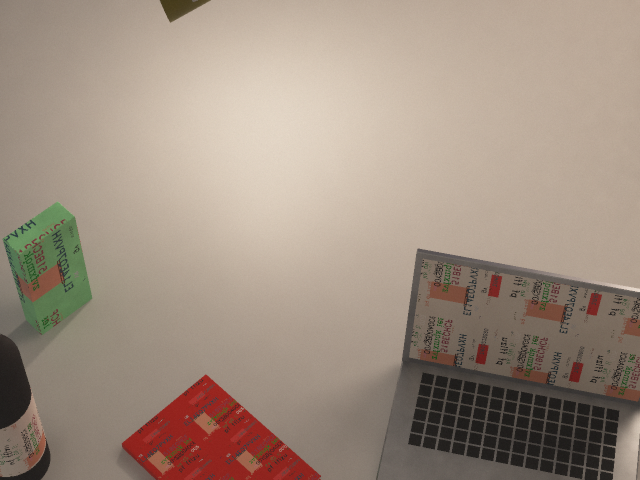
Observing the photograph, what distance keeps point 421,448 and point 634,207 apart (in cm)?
53.5

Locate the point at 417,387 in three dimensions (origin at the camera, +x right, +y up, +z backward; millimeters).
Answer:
(130, -197, -1772)

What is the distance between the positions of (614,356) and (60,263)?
0.734m

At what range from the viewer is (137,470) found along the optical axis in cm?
170.6

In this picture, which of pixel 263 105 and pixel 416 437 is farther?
pixel 263 105

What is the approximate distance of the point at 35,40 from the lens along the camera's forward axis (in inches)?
86.04

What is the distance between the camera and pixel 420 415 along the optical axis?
5.725 ft

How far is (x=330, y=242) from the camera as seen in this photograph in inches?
76.20

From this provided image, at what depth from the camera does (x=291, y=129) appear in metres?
2.071

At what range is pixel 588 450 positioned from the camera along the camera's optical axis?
67.56 inches

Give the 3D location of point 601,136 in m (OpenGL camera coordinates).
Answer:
(0.438, 0.161, -2.069)

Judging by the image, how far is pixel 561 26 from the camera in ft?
7.285

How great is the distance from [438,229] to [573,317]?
329 millimetres

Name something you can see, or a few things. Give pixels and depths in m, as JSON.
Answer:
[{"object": "box", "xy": [48, 267], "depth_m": 1.747}]

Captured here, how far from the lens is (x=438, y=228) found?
195.4cm

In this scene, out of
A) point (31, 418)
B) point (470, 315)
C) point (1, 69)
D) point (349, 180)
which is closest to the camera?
point (31, 418)

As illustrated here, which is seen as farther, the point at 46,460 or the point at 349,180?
the point at 349,180

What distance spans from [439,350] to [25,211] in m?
0.653
